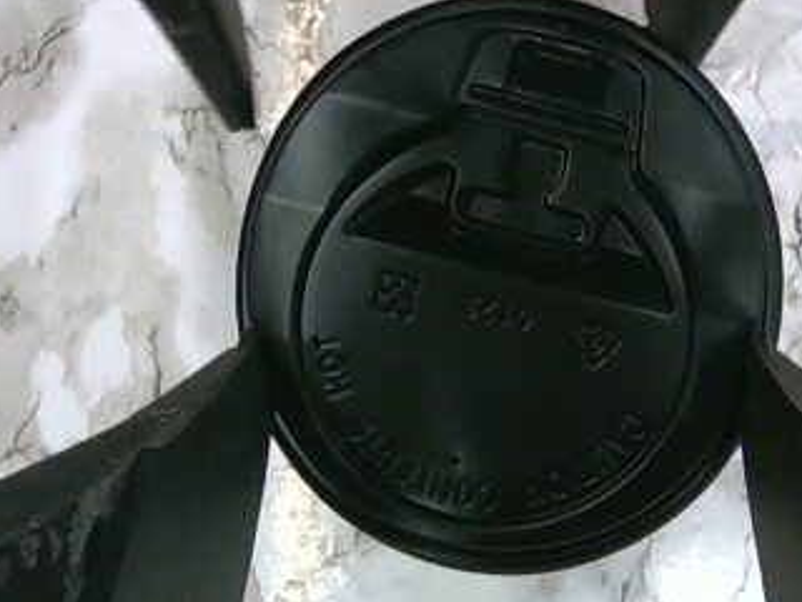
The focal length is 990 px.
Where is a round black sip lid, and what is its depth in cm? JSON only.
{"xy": [510, 249], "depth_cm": 13.9}
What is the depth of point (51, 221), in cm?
27.1
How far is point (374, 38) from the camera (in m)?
0.138
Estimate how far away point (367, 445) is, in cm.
14.1
